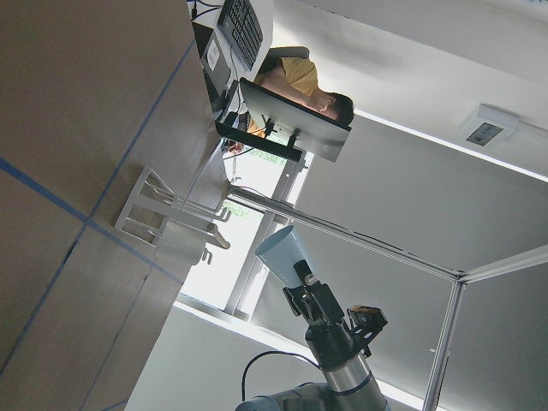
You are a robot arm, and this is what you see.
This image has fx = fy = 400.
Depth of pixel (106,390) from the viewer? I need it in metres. approx. 1.036 m
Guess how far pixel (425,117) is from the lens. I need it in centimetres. approx. 276.2 cm
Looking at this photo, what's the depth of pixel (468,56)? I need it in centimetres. approx. 212.3 cm
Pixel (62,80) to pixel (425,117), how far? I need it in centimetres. approx. 267.2 cm
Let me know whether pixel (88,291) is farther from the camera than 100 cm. no
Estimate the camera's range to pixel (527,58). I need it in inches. approx. 83.0 in
